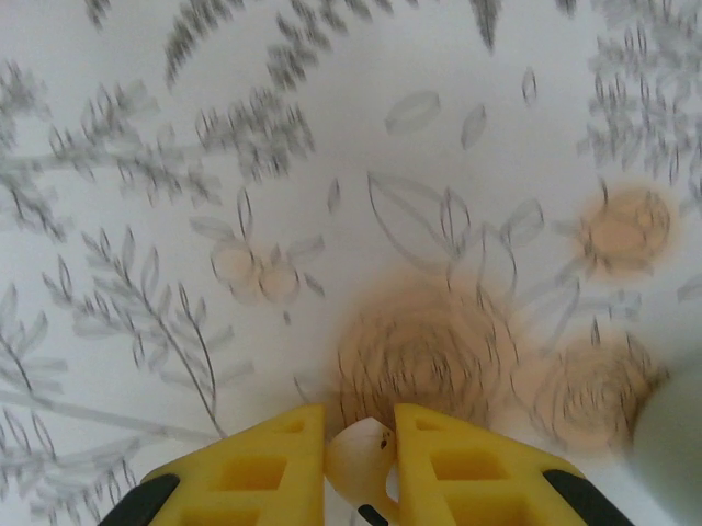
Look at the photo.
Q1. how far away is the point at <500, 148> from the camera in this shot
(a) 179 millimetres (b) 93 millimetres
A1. b

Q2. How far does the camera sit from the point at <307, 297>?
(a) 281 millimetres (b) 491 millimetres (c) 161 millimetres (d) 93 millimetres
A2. d

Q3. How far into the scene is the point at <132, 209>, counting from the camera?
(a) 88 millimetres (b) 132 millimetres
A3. a

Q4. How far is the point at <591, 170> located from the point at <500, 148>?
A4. 22 millimetres

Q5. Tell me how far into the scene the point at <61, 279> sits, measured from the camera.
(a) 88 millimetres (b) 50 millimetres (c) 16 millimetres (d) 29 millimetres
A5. a

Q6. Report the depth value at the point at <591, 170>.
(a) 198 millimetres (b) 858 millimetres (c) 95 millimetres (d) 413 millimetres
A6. c

